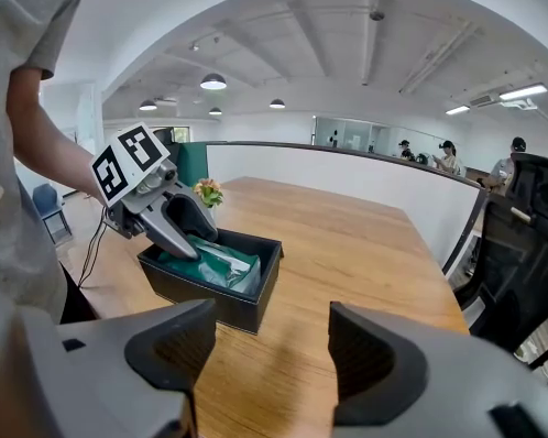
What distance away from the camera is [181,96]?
4.80 m

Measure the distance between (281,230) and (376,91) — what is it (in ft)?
21.45

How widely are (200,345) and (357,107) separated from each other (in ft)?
21.61

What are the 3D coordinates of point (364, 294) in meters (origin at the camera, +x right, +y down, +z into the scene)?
(0.185, 0.154, 0.297)

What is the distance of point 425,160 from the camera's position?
173.6 cm

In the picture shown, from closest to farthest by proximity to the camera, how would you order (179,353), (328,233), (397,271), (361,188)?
(179,353), (397,271), (328,233), (361,188)

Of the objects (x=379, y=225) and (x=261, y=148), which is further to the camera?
(x=261, y=148)

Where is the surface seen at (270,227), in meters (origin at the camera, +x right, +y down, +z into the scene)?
(-0.012, 0.026, 0.530)

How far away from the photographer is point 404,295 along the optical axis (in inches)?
11.30

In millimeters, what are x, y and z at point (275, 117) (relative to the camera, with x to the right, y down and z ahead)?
(50, -3829, 5714)

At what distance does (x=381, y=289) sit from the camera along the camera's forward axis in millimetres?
305

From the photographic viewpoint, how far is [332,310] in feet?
0.31

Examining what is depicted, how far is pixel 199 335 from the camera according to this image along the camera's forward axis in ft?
0.28

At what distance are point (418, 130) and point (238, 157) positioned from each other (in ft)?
20.96

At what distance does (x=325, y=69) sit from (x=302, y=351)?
6372mm

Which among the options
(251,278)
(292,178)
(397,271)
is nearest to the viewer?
(251,278)

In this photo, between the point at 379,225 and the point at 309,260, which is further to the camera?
the point at 379,225

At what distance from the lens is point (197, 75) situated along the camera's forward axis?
4.08 metres

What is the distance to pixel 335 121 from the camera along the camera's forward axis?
5348 mm

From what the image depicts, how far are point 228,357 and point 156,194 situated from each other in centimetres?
24.8

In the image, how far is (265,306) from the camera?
0.25 meters

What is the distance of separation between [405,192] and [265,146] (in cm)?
86.7

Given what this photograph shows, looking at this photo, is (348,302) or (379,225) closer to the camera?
(348,302)
